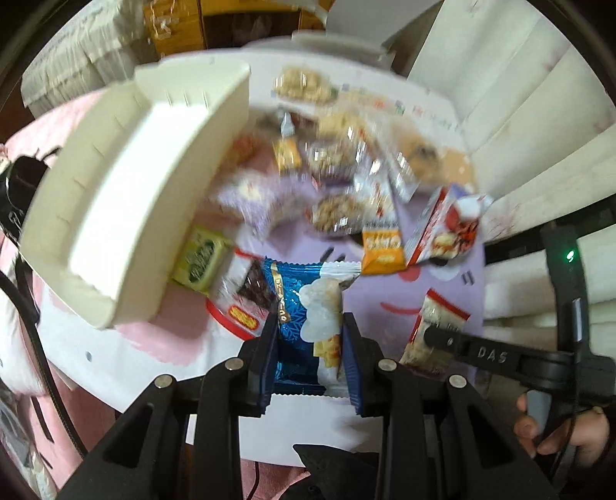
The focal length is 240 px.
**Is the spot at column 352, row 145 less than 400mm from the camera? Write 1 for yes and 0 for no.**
1

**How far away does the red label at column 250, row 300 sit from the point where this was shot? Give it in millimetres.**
217

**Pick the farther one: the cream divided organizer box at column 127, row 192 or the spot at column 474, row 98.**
spot at column 474, row 98

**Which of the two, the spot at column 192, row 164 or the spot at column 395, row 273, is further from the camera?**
spot at column 395, row 273

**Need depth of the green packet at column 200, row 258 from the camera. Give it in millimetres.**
218

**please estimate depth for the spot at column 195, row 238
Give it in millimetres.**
224

